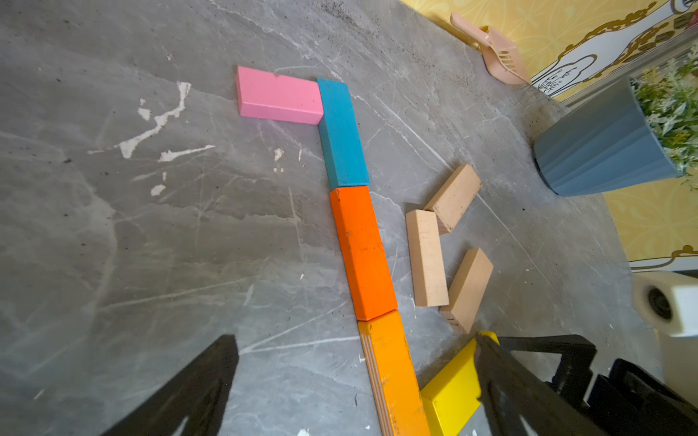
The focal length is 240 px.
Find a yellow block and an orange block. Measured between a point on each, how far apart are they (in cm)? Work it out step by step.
Yellow block: at (452, 391), depth ≈ 17.6 cm
Orange block: at (374, 298), depth ≈ 16.9 cm
Gap in the image plane ≈ 8.7 cm
Depth gap = 17.6 - 16.9 = 0.7 cm
Total distance = √(gap in the image plane² + depth gap²) = √(8.7² + 0.7²) = 8.7 cm
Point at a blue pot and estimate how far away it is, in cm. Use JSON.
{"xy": [600, 152], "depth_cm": 31.7}
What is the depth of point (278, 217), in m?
0.166
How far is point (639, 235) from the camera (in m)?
0.490
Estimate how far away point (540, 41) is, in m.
0.453
